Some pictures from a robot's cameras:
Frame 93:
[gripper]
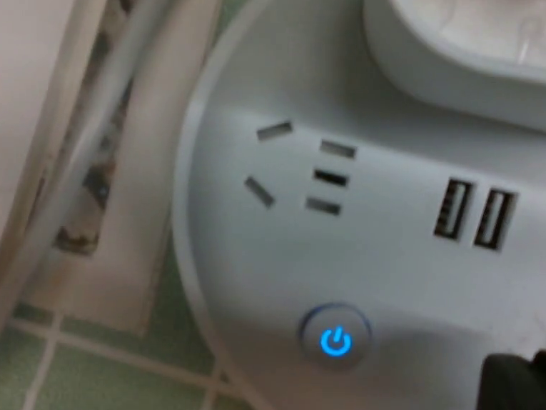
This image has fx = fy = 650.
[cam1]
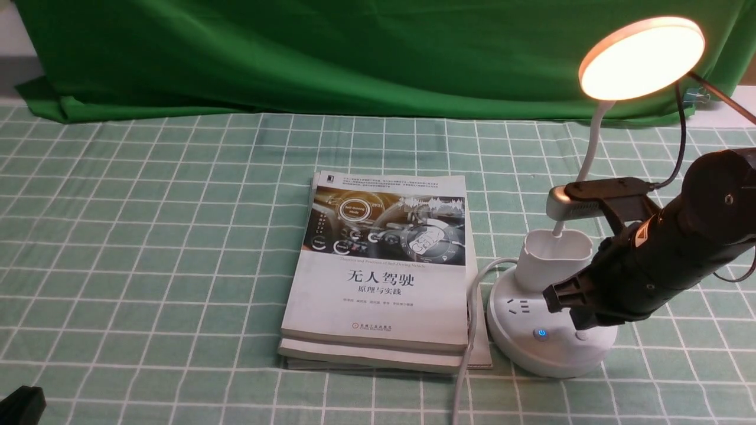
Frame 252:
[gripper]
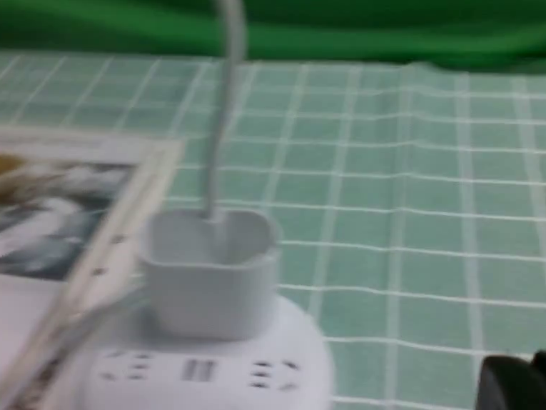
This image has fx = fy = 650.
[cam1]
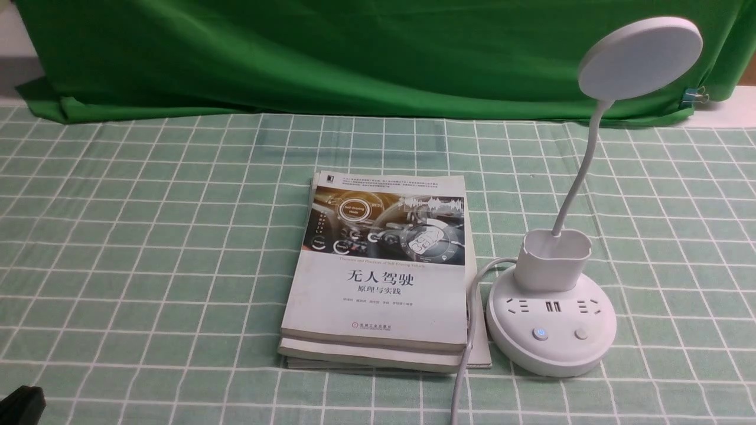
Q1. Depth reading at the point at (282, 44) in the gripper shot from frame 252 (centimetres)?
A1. 62.0cm.

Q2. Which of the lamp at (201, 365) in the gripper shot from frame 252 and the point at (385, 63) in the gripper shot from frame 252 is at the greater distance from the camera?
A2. The point at (385, 63) in the gripper shot from frame 252.

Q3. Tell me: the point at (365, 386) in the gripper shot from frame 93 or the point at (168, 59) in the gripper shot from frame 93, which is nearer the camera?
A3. The point at (365, 386) in the gripper shot from frame 93.

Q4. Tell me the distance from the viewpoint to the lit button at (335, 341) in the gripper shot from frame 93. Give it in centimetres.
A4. 14.3cm.

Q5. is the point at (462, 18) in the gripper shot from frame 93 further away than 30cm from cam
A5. No.

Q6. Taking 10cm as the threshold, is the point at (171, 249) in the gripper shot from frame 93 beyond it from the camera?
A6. Yes.

